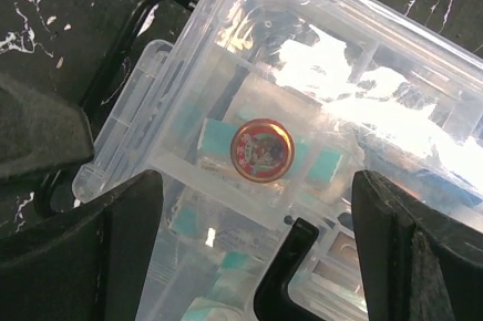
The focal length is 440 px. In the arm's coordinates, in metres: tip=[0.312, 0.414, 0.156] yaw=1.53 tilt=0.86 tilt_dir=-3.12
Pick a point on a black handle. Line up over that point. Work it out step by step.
Black handle: pixel (277, 312)
Where the gripper would land: (258, 175)
Error right in the image ≈ 0.007 m
Error up in the image ≈ -0.049 m
Image right, in the arm's axes = (cos(yaw), sin(yaw)) = (cos(1.53), sin(1.53)) = (0.041, 0.999)
Image up, in the arm's axes = (-sin(yaw), cos(yaw)) = (-0.999, 0.041)
Move = error right × image right + error up × image up = 0.007 × (0.041, 0.999) + (-0.049) × (-0.999, 0.041) = (0.049, 0.005) m
New position = tip + move = (0.312, 0.414) + (0.049, 0.005) = (0.361, 0.419) m
Length of the move = √(0.049² + 0.005²) = 0.049 m
Already lined up (within 0.02 m)? 0.049 ≥ 0.02, so no
